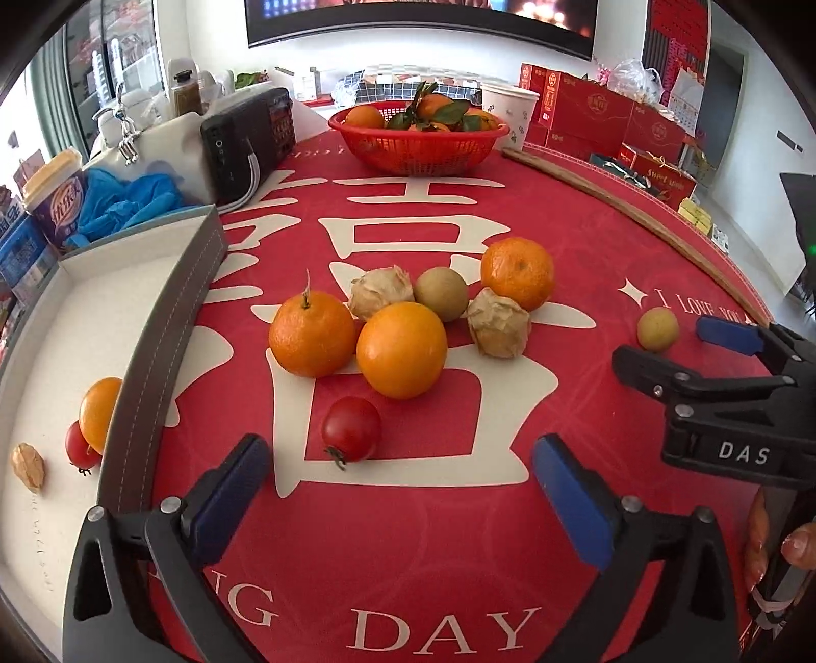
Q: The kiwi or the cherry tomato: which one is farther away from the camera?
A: The kiwi.
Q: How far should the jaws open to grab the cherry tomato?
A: Around 2.2cm.
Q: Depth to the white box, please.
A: Around 12.1cm.
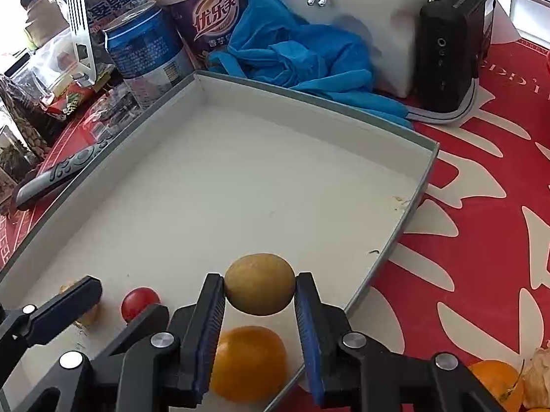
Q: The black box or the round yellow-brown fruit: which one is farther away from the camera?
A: The black box.
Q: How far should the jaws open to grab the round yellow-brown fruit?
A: Around 2.6cm.
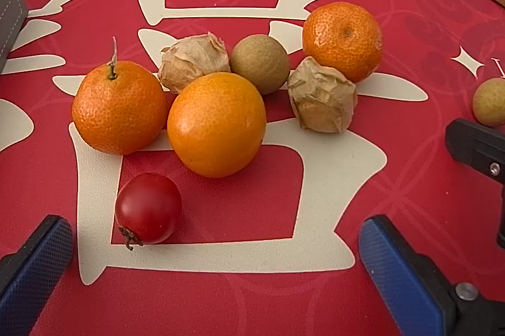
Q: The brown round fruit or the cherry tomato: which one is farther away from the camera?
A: The brown round fruit.
